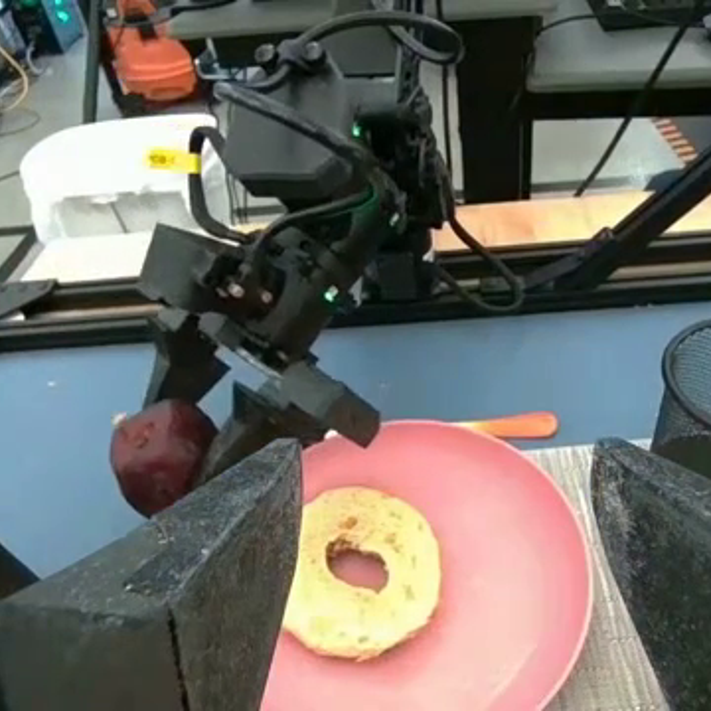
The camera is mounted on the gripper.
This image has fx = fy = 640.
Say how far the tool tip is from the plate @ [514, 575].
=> ~26.5 cm.
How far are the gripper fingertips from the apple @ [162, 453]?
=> ~26.1 cm.
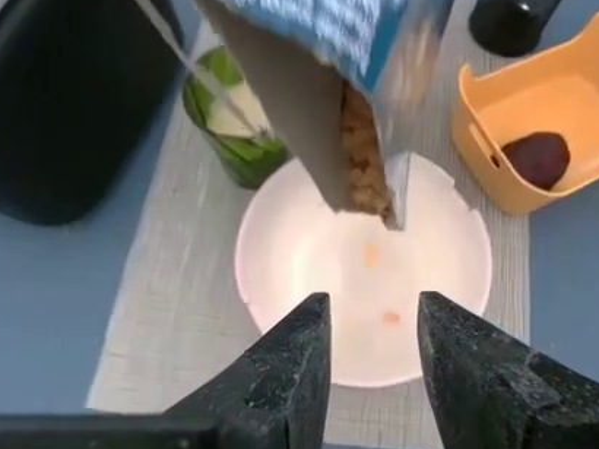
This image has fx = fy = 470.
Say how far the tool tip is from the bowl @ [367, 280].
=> ~31.1 cm.
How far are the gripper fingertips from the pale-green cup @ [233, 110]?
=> ~31.2 cm.
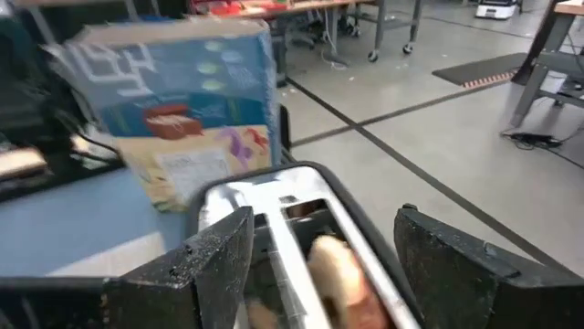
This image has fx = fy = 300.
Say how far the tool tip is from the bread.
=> ~6.2 cm.
